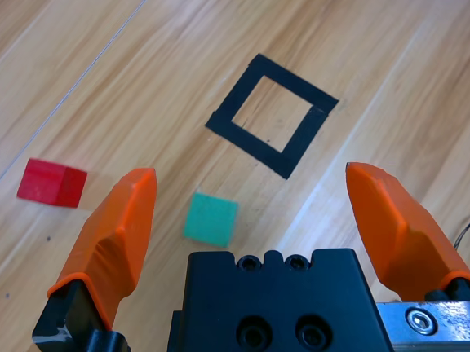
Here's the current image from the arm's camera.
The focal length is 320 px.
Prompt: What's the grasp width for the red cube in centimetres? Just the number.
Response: 3.8

